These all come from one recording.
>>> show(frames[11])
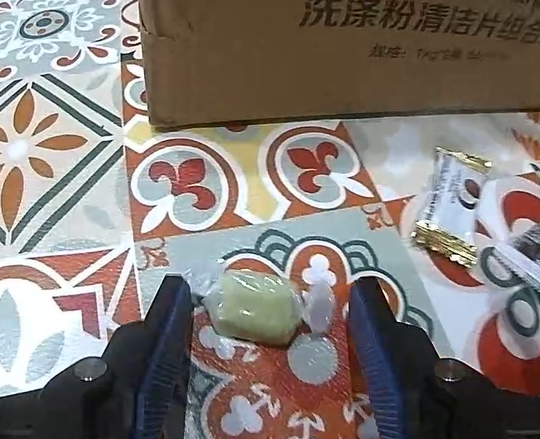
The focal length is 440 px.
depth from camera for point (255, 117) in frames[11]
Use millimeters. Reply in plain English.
The camera's distance to point (255, 117) in frames[11] comes out to 172 mm.

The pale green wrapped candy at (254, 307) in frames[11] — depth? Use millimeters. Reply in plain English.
The scene depth at the pale green wrapped candy at (254, 307) in frames[11] is 122 mm.

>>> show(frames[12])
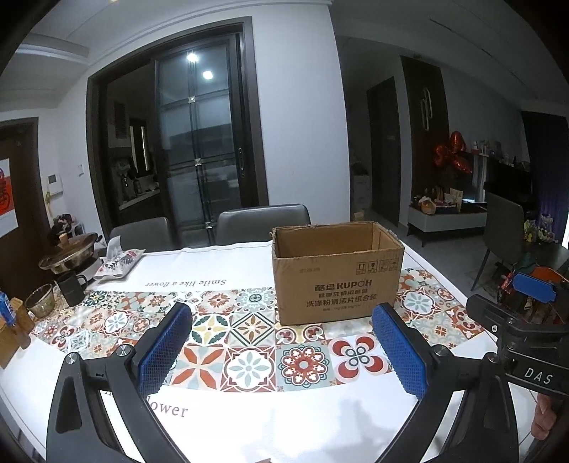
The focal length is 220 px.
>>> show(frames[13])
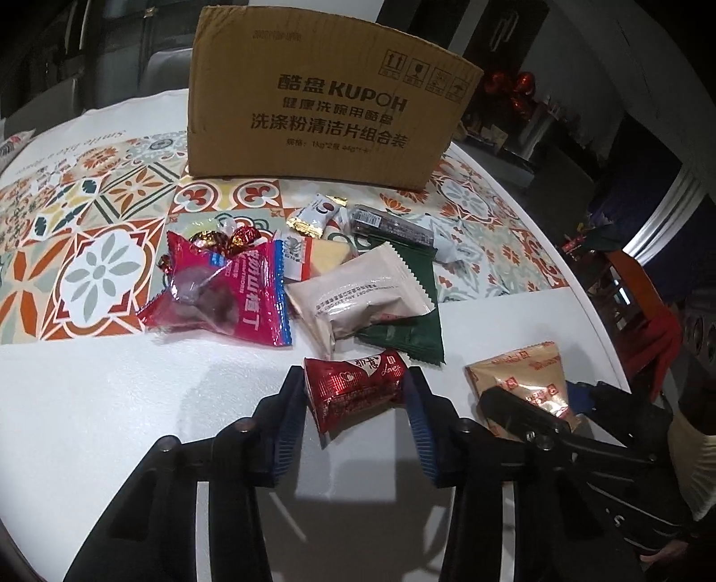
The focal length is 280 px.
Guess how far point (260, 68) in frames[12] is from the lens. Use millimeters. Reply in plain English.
From the look of it, point (260, 68) in frames[12] is 1145 mm from the camera.

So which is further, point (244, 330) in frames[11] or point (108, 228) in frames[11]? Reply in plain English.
For point (244, 330) in frames[11] versus point (108, 228) in frames[11], the deeper object is point (108, 228) in frames[11].

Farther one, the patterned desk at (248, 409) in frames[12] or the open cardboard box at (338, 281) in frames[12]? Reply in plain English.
Comparing the open cardboard box at (338, 281) in frames[12] and the patterned desk at (248, 409) in frames[12], the more distant object is the open cardboard box.

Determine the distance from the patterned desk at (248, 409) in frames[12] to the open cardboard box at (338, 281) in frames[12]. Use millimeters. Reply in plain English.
Between the patterned desk at (248, 409) in frames[12] and the open cardboard box at (338, 281) in frames[12], the distance is 253 mm.

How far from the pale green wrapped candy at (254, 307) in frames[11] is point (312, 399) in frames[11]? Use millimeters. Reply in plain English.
A straight line from point (312, 399) in frames[11] to the pale green wrapped candy at (254, 307) in frames[11] would be 32 mm long.

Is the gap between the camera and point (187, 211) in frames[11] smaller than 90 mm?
No

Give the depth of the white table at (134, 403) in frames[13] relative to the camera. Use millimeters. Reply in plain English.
From the look of it, the white table at (134, 403) in frames[13] is 93 mm from the camera.

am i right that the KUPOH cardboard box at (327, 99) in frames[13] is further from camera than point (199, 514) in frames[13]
Yes

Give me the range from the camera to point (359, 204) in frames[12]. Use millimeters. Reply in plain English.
From where the picture was taken, point (359, 204) in frames[12] is about 3606 mm away.

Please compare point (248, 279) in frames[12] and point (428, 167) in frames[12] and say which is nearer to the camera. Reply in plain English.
Point (248, 279) in frames[12] and point (428, 167) in frames[12] differ in depth, and the closer of them is point (248, 279) in frames[12].

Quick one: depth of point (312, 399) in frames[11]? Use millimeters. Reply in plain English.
The distance from the camera to point (312, 399) in frames[11] is 119 mm.

